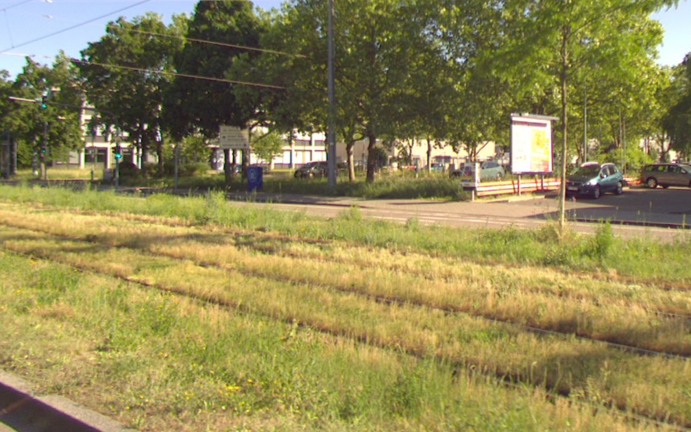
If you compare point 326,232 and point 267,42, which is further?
point 267,42

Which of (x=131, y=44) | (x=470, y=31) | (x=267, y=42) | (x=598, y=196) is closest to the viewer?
(x=598, y=196)

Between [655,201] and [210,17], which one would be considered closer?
[655,201]

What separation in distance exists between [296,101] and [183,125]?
7.31 meters

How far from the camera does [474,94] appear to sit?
109ft

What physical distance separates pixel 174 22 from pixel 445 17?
111 feet

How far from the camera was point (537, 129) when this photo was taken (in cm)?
3299

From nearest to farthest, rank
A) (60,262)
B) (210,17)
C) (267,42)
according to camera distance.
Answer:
(60,262) < (267,42) < (210,17)

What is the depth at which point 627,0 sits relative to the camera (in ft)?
36.9

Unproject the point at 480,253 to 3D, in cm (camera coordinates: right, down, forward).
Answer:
(228, 62, 1153)

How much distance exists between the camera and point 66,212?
25.4 m

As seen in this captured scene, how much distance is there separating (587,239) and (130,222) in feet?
45.8

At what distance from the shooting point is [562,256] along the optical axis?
11.6 metres

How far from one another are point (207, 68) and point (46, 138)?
2914cm

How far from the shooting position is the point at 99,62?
171ft

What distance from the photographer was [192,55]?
150 ft

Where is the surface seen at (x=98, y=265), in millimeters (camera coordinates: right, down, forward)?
(-3975, 739, 11673)

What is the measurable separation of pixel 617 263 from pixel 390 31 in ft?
97.0

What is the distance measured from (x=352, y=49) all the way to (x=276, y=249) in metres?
31.0

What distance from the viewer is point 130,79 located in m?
52.6

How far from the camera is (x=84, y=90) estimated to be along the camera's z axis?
6093 cm

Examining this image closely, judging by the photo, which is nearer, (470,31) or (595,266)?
(595,266)

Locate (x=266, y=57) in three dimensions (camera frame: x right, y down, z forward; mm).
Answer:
(-5193, -10159, 44998)
